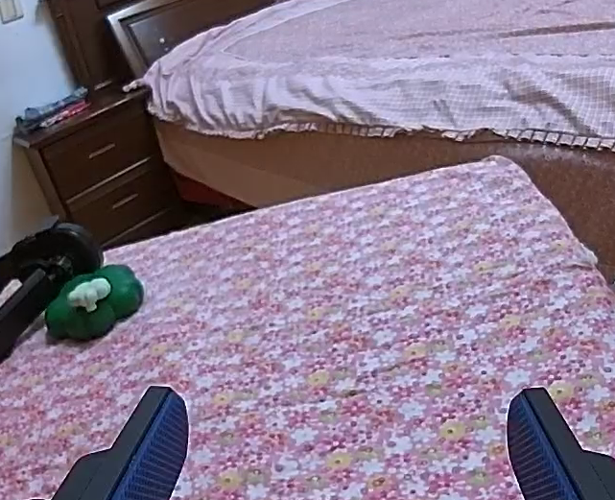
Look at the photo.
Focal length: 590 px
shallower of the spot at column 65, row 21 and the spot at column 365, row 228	the spot at column 365, row 228
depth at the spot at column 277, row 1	2.32m
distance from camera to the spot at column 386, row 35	1.70m
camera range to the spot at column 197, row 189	1.93m
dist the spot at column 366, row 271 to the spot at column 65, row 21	2.00m
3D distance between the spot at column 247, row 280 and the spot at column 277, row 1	2.12m
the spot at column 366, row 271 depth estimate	0.45m
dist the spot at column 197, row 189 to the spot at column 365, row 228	1.48m
